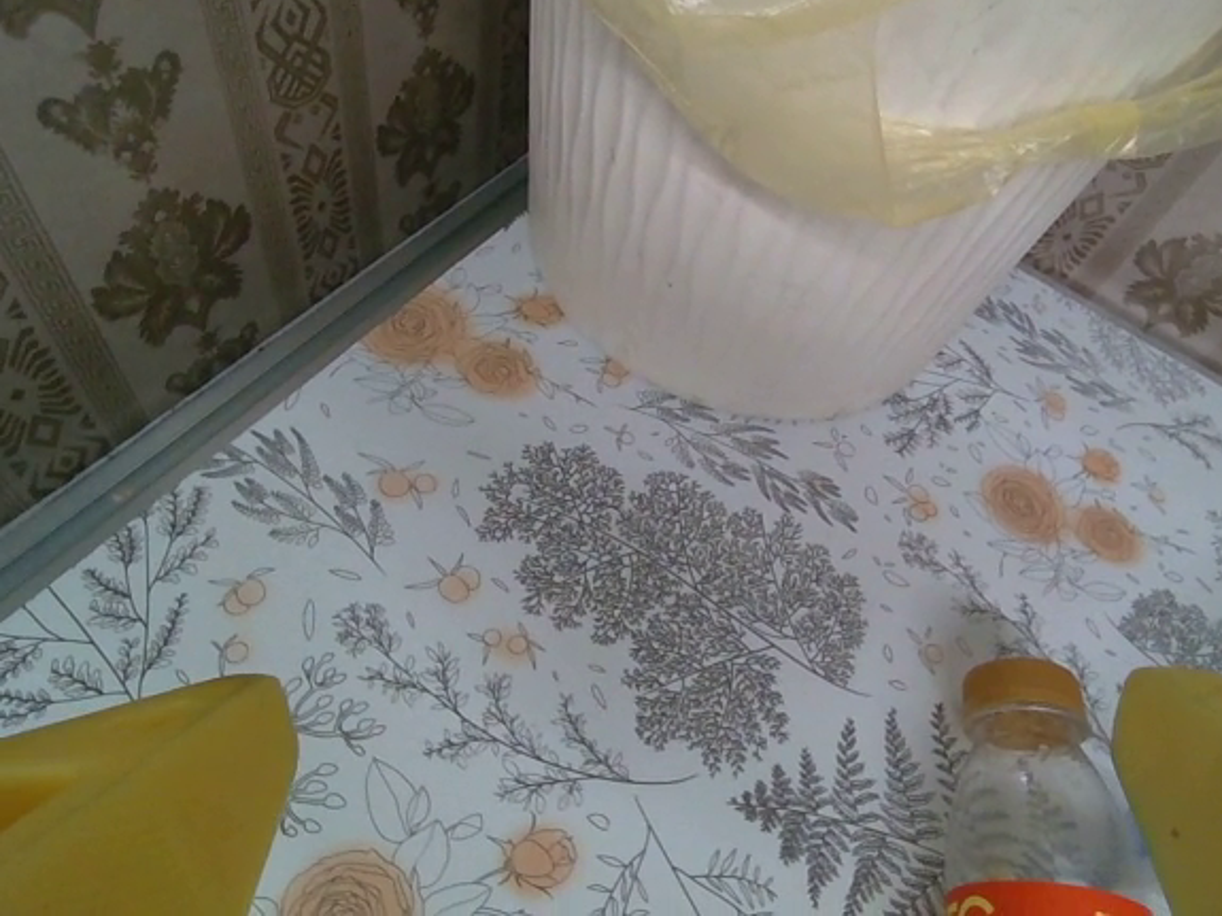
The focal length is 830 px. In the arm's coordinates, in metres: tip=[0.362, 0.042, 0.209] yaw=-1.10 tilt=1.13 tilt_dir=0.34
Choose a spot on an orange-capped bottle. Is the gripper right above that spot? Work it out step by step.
Orange-capped bottle: pixel (1031, 789)
Going straight down, the gripper lands at: (534, 914)
Offset right in the image ≈ 0.150 m
Offset up in the image ≈ 0.032 m
Image right, in the arm's axes = (cos(yaw), sin(yaw)) = (cos(-1.10), sin(-1.10)) = (0.454, -0.891)
Image up, in the arm's axes = (-sin(yaw), cos(yaw)) = (0.891, 0.454)
Move = offset right × image right + offset up × image up = 0.150 × (0.454, -0.891) + 0.032 × (0.891, 0.454) = (0.097, -0.119) m
Goal = tip + move = (0.362, 0.042) + (0.097, -0.119) = (0.459, -0.077) m
Distance to move = √(0.097² + (-0.119)²) = 0.154 m
Lined up (within 0.02 m)? 0.154 ≥ 0.02, so no
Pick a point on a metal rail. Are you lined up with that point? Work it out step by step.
Metal rail: pixel (256, 364)
Going straight down, the gripper lands at: (534, 914)
Offset right in the image ≈ -0.139 m
Offset up in the image ≈ 0.203 m
Image right, in the arm's axes = (cos(yaw), sin(yaw)) = (cos(-1.10), sin(-1.10)) = (0.454, -0.891)
Image up, in the arm's axes = (-sin(yaw), cos(yaw)) = (0.891, 0.454)
Move = offset right × image right + offset up × image up = -0.139 × (0.454, -0.891) + 0.203 × (0.891, 0.454) = (0.118, 0.216) m
Goal = tip + move = (0.362, 0.042) + (0.118, 0.216) = (0.480, 0.258) m
Distance to move = √(0.118² + 0.216²) = 0.246 m
Lined up (within 0.02 m)? 0.246 ≥ 0.02, so no
